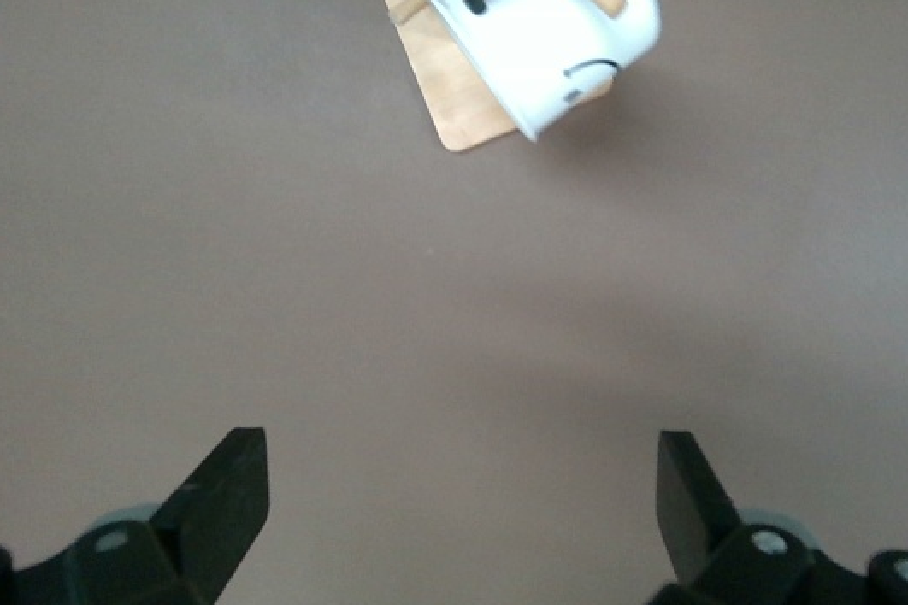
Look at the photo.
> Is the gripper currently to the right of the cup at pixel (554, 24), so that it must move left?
No
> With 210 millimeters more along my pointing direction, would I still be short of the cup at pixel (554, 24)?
No
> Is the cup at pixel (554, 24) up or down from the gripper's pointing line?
Up
